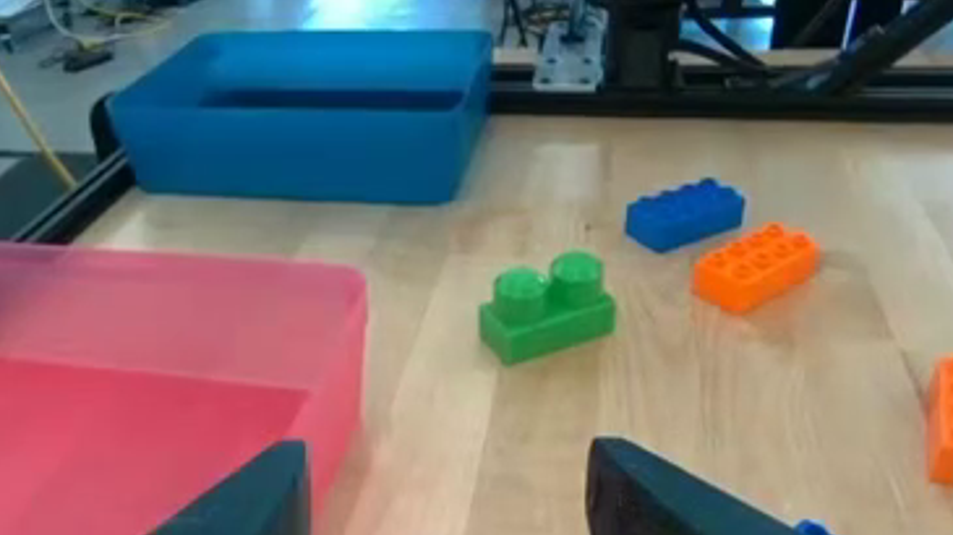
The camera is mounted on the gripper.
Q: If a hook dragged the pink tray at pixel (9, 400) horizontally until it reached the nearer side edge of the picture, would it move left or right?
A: Left
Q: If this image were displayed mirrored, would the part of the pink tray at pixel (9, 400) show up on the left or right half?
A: Right
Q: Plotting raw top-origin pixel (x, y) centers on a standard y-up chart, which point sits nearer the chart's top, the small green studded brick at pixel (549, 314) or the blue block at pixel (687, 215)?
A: The small green studded brick
